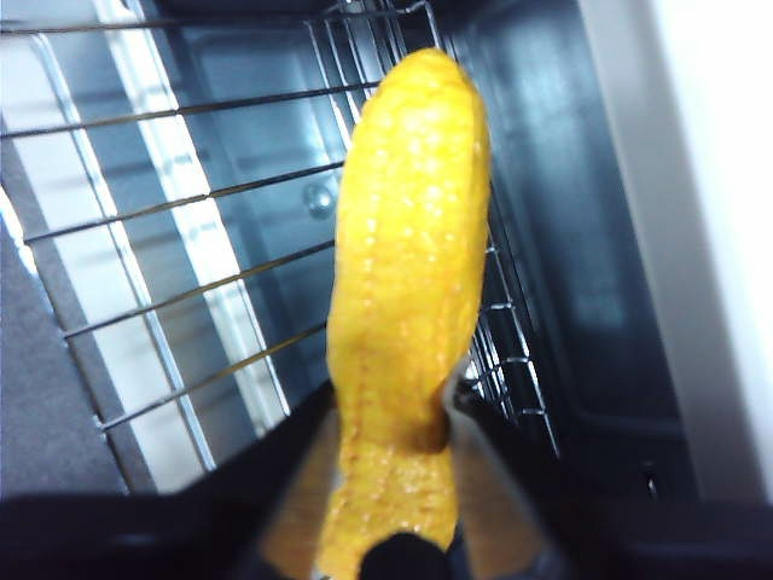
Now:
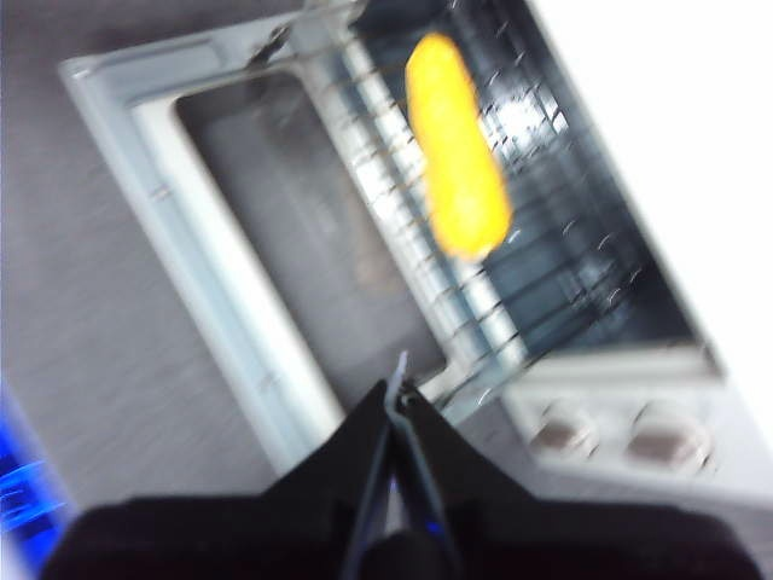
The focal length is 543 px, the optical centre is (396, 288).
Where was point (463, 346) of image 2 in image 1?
out of view
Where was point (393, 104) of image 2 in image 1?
[202, 167]
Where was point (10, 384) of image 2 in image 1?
out of view
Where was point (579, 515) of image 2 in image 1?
on the gripper
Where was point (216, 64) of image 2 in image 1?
out of view
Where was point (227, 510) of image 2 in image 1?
on the gripper
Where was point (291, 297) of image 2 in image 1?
out of view
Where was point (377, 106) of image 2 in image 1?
[168, 162]
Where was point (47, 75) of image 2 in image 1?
out of view
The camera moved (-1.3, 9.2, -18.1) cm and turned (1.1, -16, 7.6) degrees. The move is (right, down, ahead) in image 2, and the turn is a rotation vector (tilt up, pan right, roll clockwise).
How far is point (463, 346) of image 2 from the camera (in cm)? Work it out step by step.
In image 1: out of view, so can't triangulate
Depth by eye ≈ 40.8 cm
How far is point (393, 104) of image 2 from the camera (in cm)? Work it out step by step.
In image 1: (202, 167)
Lens distortion: small
With the camera's turn undone = (202, 167) rotated by (-1.1, 16, -7.6) degrees = (349, 200)
Shift in y = 200 - 104 = 96 px
Pixels from centre = 200 - 288 = -88 px
Depth = (focal length · move down - pixels from centre · move ahead) / shift = (543 · 9.2 - (-88) · (-18.1)) / 96 = (4995.6 - 1592.8) / 96 = 3402.8 / 96 = 35.4 cm
